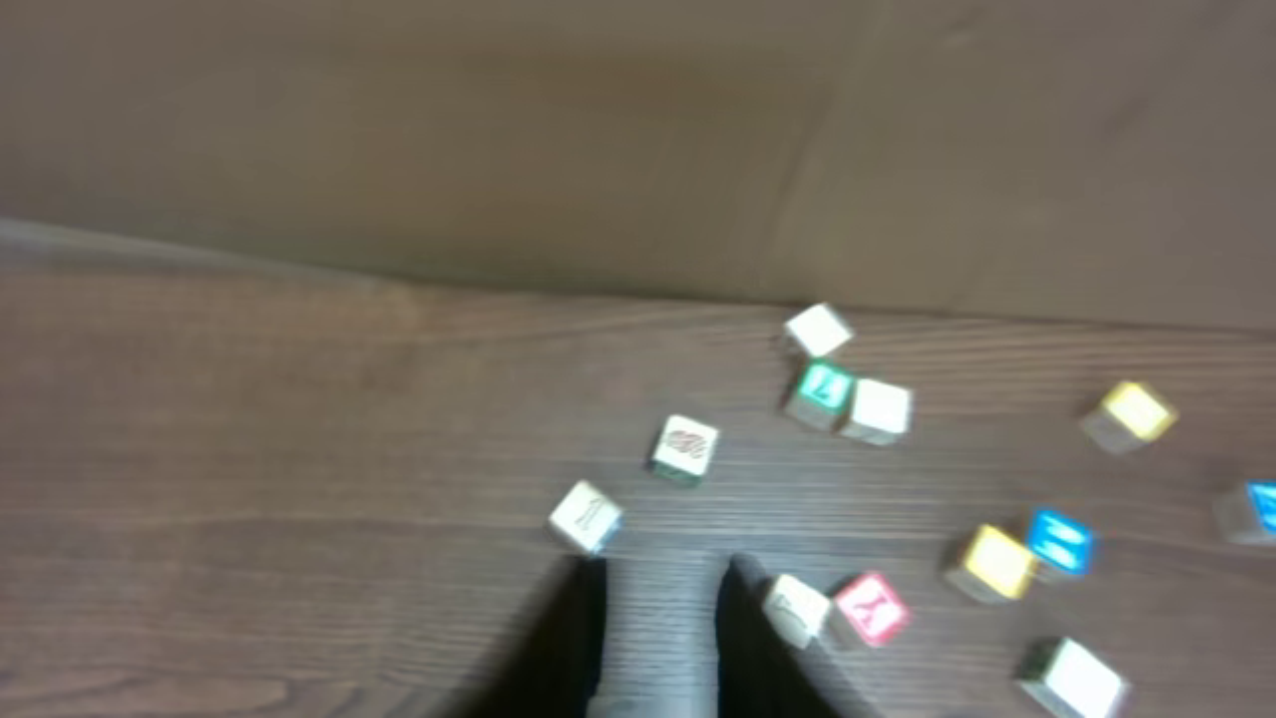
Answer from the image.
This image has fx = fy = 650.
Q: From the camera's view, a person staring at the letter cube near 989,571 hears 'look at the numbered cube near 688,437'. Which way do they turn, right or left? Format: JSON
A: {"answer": "left"}
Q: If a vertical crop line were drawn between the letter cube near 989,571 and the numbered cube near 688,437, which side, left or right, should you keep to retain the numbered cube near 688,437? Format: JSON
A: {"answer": "left"}
